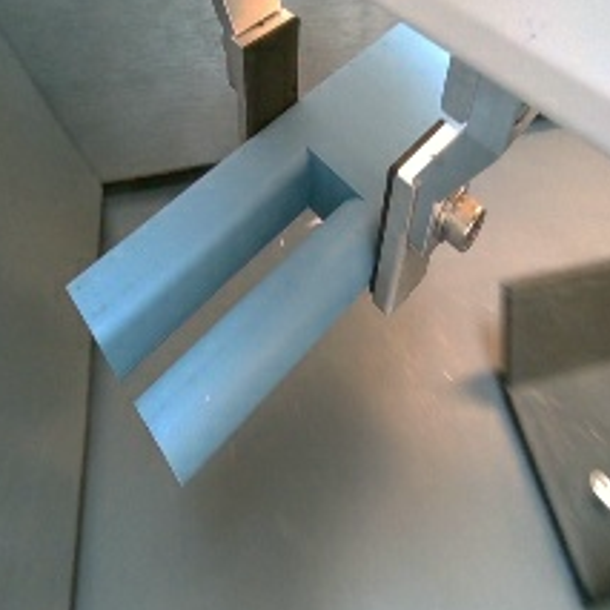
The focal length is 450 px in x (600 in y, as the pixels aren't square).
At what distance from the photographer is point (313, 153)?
0.495ft

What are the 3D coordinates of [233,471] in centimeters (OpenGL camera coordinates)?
(-3.3, -5.8, -20.9)

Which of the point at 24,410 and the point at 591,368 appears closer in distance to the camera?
the point at 24,410

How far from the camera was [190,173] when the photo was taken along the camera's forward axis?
0.29m

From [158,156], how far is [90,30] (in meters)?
0.07

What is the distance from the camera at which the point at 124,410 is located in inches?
8.70

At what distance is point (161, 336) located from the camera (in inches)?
5.37

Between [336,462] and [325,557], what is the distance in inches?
1.28

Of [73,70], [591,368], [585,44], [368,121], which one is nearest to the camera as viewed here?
[585,44]

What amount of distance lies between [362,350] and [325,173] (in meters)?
0.10

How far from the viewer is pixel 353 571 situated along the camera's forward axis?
0.624ft

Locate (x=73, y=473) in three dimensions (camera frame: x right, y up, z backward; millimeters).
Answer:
(-103, -56, -196)

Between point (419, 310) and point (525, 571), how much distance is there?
0.350 feet

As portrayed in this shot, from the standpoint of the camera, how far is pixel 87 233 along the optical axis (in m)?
0.26

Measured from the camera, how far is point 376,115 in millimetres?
160

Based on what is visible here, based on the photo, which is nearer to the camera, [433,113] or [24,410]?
[433,113]

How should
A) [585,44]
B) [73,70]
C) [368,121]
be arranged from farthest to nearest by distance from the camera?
[73,70] > [368,121] > [585,44]

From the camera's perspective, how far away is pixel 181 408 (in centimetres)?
11.2

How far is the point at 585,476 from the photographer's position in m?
0.20

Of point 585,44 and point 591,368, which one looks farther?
point 591,368

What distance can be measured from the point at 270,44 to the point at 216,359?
79mm

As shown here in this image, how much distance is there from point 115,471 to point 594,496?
0.22 m

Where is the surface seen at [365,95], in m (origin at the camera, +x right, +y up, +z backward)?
(0.022, 0.058, -0.165)
